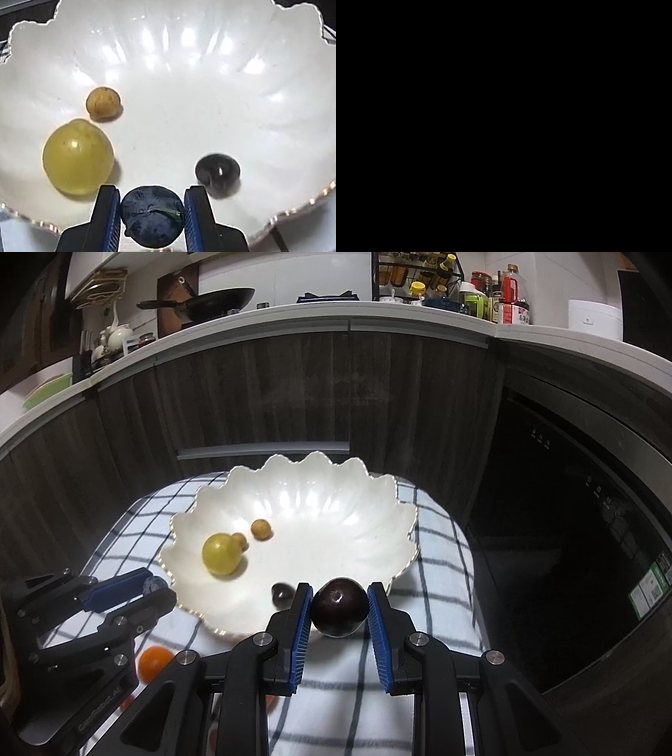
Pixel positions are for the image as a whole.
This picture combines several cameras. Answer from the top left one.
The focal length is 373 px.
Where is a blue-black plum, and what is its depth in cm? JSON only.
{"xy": [152, 214], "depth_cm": 11.3}
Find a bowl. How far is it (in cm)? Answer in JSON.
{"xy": [313, 48], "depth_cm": 28.1}
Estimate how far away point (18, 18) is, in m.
0.668
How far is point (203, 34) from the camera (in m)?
0.351
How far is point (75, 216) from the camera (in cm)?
22.6
